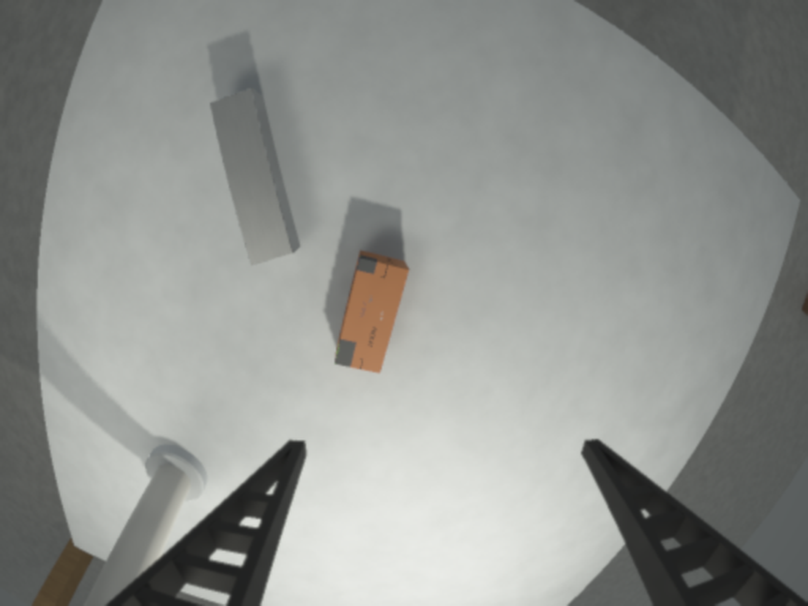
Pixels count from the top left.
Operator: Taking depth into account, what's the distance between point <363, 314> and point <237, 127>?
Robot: 21.1cm.
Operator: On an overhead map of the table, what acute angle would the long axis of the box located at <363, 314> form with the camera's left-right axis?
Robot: 75 deg.
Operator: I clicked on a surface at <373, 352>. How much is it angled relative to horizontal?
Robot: 0 deg.
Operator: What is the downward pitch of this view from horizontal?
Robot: 72 deg.
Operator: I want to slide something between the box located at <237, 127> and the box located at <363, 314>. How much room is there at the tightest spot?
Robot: 5.9cm.
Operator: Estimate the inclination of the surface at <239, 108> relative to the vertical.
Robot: 90 deg.
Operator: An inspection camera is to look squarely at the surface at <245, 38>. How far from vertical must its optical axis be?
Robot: 0 deg.
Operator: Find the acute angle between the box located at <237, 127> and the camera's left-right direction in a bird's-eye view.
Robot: 77 deg.
